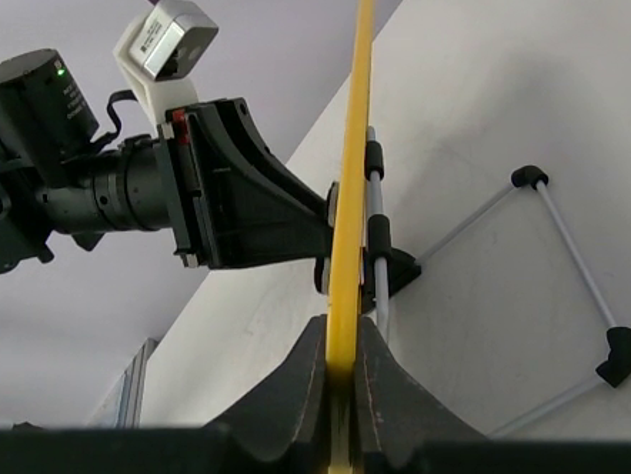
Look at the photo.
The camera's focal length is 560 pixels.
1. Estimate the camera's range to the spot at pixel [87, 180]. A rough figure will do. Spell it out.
Fourteen inches
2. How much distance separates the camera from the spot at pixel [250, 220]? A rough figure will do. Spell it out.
Fourteen inches
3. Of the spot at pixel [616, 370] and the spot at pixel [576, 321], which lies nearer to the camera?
The spot at pixel [616, 370]
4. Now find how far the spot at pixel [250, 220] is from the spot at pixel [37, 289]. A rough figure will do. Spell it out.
Twenty-five inches
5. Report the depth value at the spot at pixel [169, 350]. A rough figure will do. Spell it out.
Thirty-two inches
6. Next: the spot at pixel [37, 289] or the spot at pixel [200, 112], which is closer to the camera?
The spot at pixel [200, 112]
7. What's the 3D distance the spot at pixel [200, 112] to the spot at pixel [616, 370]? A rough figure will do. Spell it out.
Ten inches
